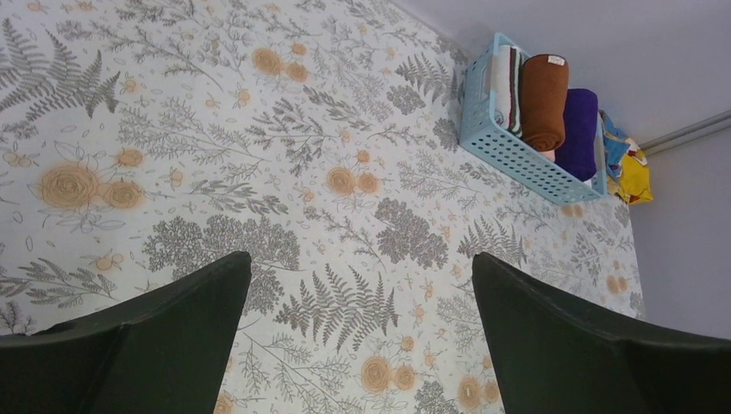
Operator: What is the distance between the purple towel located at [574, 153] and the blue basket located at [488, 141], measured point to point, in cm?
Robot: Around 15.9 cm.
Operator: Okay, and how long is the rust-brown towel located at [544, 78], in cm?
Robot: Around 15.9 cm.
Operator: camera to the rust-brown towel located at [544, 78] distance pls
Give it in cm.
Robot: Around 58.3 cm.
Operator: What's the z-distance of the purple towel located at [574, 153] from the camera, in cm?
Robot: Around 61.9 cm.
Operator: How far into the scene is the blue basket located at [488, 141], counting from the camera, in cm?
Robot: Around 59.0 cm.
